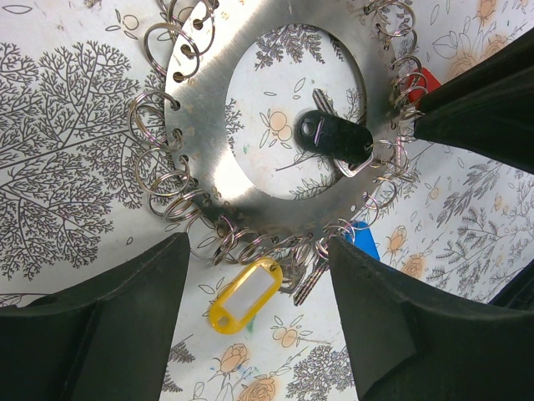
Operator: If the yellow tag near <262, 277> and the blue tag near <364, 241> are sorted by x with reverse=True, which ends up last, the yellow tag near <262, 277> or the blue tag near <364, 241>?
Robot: The yellow tag.
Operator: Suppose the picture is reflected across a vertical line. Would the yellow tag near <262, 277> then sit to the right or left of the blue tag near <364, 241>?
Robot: Right.
